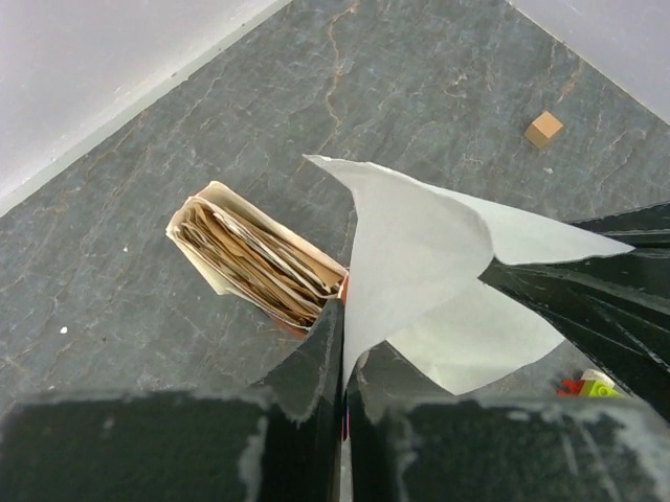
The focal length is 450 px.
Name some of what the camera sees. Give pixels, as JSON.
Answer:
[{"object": "coffee filter", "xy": [412, 260]}]

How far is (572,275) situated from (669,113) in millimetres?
542

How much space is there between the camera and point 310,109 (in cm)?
52.4

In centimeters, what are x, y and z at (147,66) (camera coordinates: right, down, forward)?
(-21.5, -21.2, 52.3)

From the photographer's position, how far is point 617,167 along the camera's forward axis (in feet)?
1.618

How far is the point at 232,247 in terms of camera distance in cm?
34.7

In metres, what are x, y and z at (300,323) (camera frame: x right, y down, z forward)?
(-0.024, 0.053, 0.330)

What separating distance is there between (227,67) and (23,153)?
0.240m

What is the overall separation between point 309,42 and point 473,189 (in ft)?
0.882

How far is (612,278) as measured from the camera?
10.4 centimetres

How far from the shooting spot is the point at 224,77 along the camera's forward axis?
1.770ft

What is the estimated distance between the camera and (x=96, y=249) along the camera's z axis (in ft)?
1.579

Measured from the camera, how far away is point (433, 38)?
1.801 ft

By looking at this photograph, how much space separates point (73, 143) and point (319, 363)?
1.748ft

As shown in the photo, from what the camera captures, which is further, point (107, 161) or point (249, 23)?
point (249, 23)

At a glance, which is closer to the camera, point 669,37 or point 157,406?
point 157,406

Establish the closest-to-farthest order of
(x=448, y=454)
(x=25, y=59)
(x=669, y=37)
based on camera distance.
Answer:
(x=448, y=454)
(x=25, y=59)
(x=669, y=37)

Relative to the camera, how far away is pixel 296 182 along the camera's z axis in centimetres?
49.8
